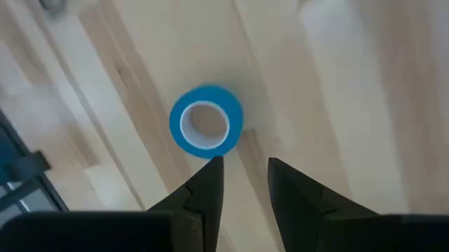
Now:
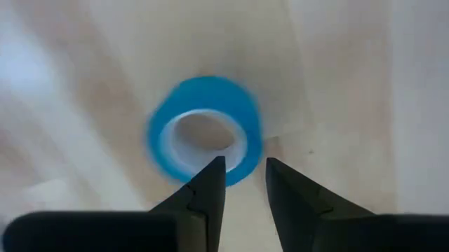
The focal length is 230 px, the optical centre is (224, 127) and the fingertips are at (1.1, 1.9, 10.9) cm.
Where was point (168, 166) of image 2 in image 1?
[179, 141]
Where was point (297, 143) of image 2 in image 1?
[267, 133]
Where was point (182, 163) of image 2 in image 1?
[188, 140]
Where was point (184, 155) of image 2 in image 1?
[190, 135]
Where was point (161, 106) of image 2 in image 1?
[178, 100]
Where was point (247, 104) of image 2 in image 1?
[235, 104]
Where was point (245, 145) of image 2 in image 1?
[229, 129]
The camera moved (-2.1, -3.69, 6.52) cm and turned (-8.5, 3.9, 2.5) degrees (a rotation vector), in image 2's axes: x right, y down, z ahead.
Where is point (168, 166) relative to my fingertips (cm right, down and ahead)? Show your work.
Match in image 1: (179, 141)
Lens distortion: small
With the camera's turn undone = (179, 141) rotated by (8.5, -3.9, -2.5) degrees = (162, 109)
Shift in y = 109 - 166 = -57 px
Pixels from centre = 109 - 127 = -18 px
Depth = (focal length * move down - pixels from centre * move ahead) / shift = (230 * (-3.69) - (-18) * 6.52) / (-57) = (-848.7 - (-117.36)) / (-57) = -731.34 / (-57) = 12.8 cm
Right of the camera = (x - centre x) * depth / focal length = (168 - 224) * 12.8 / 230 = -3.1 cm
Down from the camera = (y - centre y) * depth / focal length = (166 - 127) * 12.8 / 230 = 2.2 cm
Offset = (right, down, depth) - fingertips = (-3.1, 2.2, 12.8) - (1.1, 1.9, 10.9) = (-4.2, 0.3, 1.9) cm
Would closing now pinch that exact spot? no
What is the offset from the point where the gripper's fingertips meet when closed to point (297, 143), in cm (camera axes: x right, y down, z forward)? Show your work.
Match in image 1: (267, 133)
Lens distortion: small
With the camera's turn undone = (267, 133) rotated by (8.5, -3.9, -2.5) degrees = (251, 97)
Shift in x = 251 - 297 = -46 px
Pixels from centre = 251 - 224 = 27 px
Depth = (focal length * move right - pixels from centre * move ahead) / shift = (230 * (-2.1) - 27 * 6.52) / (-46) = (-483 - 176.04) / (-46) = -659.04 / (-46) = 14.3 cm
Right of the camera = (x - centre x) * depth / focal length = (297 - 224) * 14.3 / 230 = 4.5 cm
Down from the camera = (y - centre y) * depth / focal length = (143 - 127) * 14.3 / 230 = 1.0 cm
Offset = (right, down, depth) - fingertips = (4.5, 1.0, 14.3) - (1.1, 1.9, 10.9) = (3.4, -0.9, 3.4) cm
Would closing now pinch that exact spot? no
